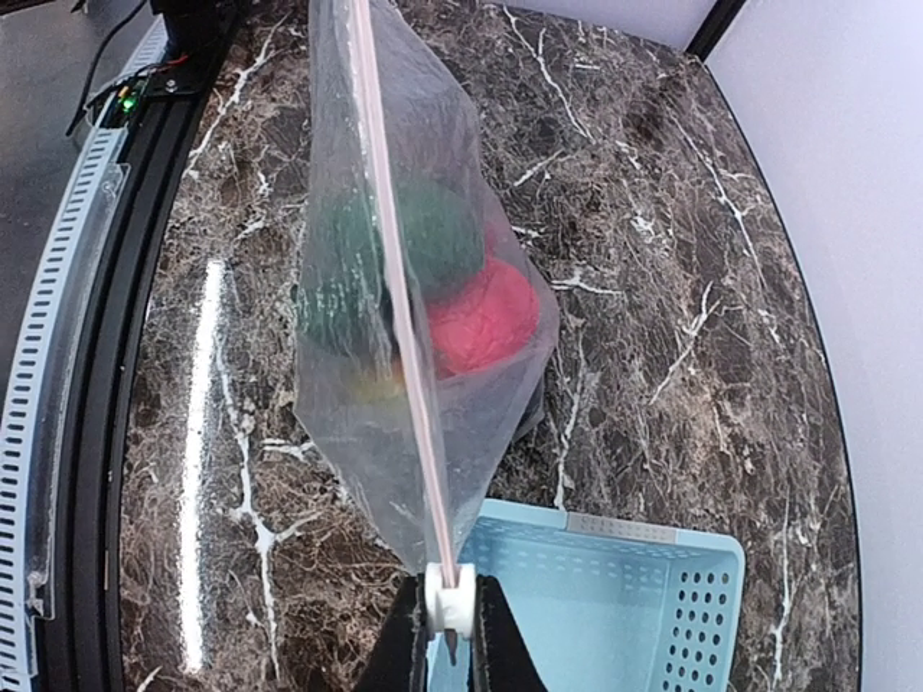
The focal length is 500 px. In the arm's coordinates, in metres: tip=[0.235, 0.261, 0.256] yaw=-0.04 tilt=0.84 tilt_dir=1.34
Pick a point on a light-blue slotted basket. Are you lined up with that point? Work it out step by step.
Light-blue slotted basket: pixel (626, 606)
Going straight down, the gripper lands at: (449, 598)
Offset right in the picture: about 0.191 m
Offset up in the picture: about -0.052 m
Picture right, in the arm's axes = (cos(yaw), sin(yaw)) = (cos(-0.04), sin(-0.04)) = (0.999, -0.040)
Picture up, in the arm's axes = (-sin(yaw), cos(yaw)) = (0.040, 0.999)
Move = offset right * picture right + offset up * picture up = 0.191 * (0.999, -0.040) + (-0.052) * (0.040, 0.999) = (0.189, -0.060) m
Target = tip + move = (0.235, 0.261) + (0.189, -0.060) = (0.424, 0.201) m
Length of the move = sqrt(0.189^2 + (-0.060)^2) = 0.198 m
Lined up (within 0.02 m)? 0.198 >= 0.02, so no
